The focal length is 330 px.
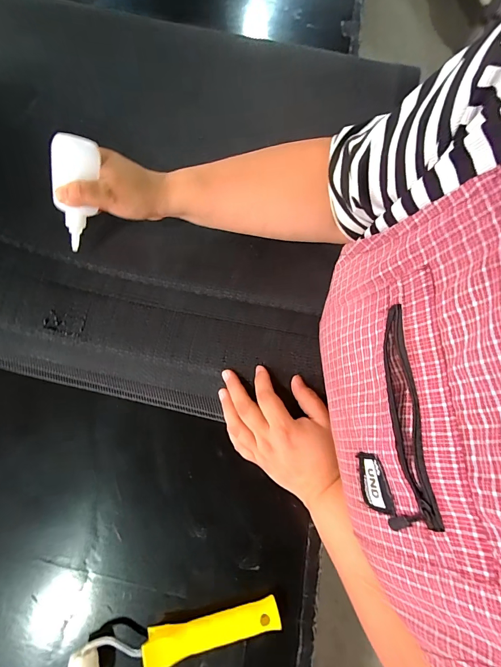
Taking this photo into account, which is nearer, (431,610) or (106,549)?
(431,610)

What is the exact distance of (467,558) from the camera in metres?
0.181

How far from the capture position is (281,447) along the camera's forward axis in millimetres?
347

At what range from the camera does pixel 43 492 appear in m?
0.365

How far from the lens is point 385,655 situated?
288mm

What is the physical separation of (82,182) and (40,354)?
20.6 centimetres

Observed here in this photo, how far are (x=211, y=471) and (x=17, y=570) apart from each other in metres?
0.228

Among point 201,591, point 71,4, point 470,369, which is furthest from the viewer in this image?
point 71,4

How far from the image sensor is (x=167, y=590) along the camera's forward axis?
34.6 cm

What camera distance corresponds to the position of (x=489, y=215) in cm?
19.3

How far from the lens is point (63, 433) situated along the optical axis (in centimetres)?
38.5

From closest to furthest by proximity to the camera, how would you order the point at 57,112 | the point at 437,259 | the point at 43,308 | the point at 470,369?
the point at 470,369 → the point at 437,259 → the point at 43,308 → the point at 57,112

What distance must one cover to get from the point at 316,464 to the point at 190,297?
9.50 inches

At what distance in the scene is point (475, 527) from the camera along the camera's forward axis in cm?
17.9

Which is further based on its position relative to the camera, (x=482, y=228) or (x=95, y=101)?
(x=95, y=101)

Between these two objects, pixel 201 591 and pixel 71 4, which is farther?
pixel 71 4

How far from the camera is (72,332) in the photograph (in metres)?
0.396

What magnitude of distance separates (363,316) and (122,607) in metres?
0.376

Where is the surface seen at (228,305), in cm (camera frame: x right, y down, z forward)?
(-3.0, -3.6, 42.2)

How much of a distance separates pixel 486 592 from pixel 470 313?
14.0cm

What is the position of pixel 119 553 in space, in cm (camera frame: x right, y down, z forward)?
(-14.4, 23.9, 35.5)

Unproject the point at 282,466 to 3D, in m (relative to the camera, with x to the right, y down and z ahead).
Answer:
(0.031, 0.139, 0.354)

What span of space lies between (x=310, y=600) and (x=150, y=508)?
0.193 meters
